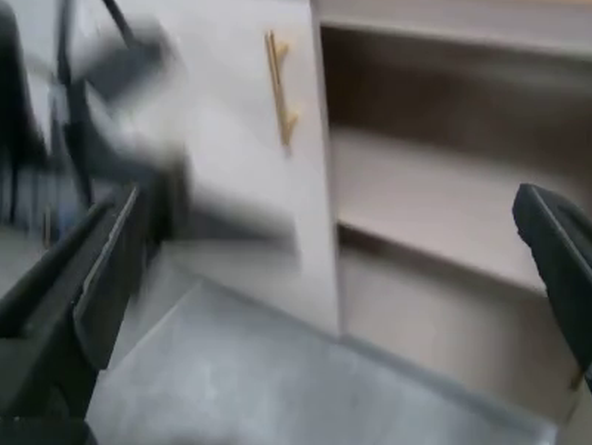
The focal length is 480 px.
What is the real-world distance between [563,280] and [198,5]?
0.56 m

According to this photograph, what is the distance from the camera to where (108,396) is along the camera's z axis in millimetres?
1006

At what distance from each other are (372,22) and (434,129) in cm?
44.1

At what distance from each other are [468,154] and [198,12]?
1.619 ft

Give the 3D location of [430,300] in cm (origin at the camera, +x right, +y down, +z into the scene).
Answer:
(25.8, 14.9, 92.6)

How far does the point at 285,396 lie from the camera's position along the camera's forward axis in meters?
0.96

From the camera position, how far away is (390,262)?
99.9cm

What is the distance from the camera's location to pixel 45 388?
7.5 cm

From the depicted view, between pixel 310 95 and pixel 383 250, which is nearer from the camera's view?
pixel 310 95

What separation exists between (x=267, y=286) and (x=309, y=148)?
435mm

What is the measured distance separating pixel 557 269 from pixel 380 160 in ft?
2.40

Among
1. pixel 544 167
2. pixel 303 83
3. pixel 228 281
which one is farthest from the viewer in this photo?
pixel 228 281

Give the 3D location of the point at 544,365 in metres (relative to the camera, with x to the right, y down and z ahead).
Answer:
(0.417, 0.240, 0.811)

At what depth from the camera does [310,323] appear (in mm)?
991

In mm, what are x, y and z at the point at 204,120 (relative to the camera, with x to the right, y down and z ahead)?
(-139, -156, 733)

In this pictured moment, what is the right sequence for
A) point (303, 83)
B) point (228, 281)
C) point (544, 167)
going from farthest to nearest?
point (228, 281) > point (544, 167) > point (303, 83)

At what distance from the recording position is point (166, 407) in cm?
98.0

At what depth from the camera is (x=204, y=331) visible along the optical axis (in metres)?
1.09

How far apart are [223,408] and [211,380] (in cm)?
6.8

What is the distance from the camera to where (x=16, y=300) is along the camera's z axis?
83 mm

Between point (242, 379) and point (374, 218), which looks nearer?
point (374, 218)

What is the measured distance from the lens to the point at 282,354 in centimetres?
103.1
